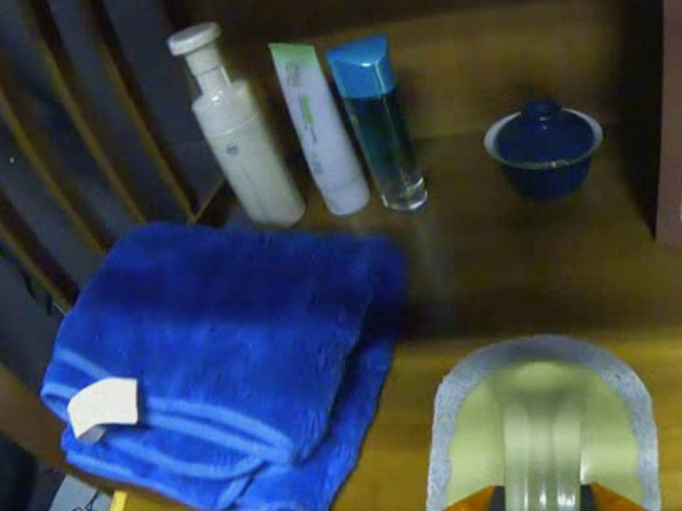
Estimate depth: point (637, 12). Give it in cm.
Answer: It's 31.0 centimetres away.
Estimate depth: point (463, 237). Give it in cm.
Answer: It's 34.1 centimetres away.
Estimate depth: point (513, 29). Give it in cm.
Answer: It's 35.1 centimetres away.
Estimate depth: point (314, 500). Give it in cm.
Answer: It's 21.8 centimetres away.
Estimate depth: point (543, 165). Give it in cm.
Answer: It's 30.4 centimetres away.
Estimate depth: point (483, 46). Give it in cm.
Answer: It's 36.9 centimetres away.
